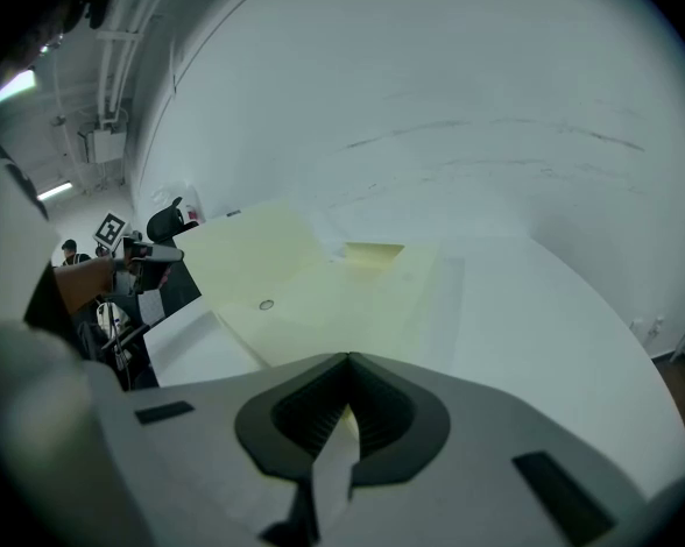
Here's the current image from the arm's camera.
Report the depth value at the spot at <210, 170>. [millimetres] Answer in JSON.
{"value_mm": 793}
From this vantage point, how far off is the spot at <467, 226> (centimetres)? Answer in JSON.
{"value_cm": 41}
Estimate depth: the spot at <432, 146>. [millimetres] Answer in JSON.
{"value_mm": 364}
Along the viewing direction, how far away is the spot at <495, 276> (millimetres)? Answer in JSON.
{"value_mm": 241}
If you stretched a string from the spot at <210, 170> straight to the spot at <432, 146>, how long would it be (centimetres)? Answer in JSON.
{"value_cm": 111}
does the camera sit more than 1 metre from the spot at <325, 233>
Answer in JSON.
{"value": false}
